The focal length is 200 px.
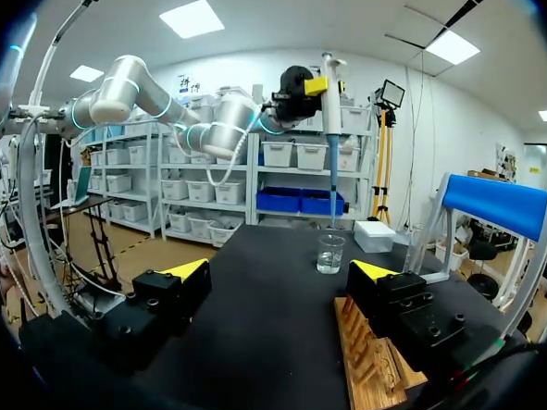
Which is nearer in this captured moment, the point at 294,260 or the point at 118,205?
the point at 294,260

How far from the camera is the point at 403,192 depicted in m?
2.20

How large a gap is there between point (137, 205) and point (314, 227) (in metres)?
2.50

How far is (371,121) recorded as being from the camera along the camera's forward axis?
162.4 centimetres

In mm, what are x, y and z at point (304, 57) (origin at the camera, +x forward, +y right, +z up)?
(2025, 401, 1942)

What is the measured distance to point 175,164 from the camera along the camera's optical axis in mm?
2005

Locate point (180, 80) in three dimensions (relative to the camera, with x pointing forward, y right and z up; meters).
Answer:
(2.293, -1.464, 1.884)

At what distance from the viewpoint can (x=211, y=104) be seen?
6.069 ft

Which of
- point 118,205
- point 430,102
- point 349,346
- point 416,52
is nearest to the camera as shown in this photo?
point 349,346

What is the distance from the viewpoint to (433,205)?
316mm

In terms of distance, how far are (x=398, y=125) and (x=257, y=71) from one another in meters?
2.01

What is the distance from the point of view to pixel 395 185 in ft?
7.21

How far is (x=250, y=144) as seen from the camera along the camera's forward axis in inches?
72.52

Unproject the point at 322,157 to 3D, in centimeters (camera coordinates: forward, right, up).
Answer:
(170.1, 44.5, 42.8)

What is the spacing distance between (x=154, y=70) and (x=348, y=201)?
12.362 ft

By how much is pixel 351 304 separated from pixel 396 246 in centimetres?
42.2

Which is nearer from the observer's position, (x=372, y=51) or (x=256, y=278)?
(x=256, y=278)

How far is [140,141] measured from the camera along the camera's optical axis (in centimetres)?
252.4

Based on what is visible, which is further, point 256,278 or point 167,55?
point 167,55

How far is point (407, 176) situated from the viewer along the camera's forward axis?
2144 mm

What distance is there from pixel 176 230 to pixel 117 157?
148.1cm

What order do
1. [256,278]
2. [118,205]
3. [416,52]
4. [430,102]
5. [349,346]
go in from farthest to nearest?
[118,205] > [430,102] > [416,52] > [256,278] > [349,346]

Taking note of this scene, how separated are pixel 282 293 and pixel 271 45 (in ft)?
9.23
